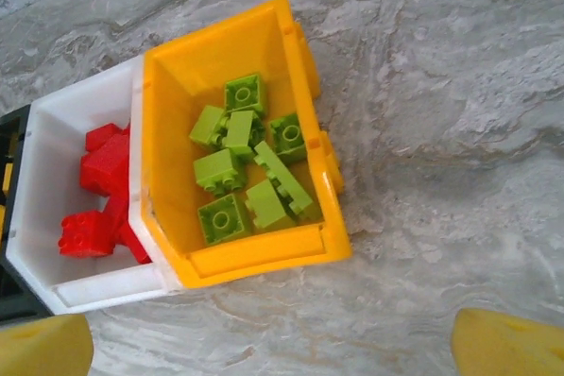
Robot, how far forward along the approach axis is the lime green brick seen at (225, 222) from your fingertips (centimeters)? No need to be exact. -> 18 cm from the fingertips.
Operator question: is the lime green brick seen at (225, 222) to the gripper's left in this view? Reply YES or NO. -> YES.
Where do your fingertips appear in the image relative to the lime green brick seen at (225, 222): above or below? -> The fingertips appear below the lime green brick seen at (225, 222) in the image.
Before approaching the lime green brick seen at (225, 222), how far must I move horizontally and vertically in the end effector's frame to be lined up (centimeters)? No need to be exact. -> It's 3 cm to the left and 7 cm down.
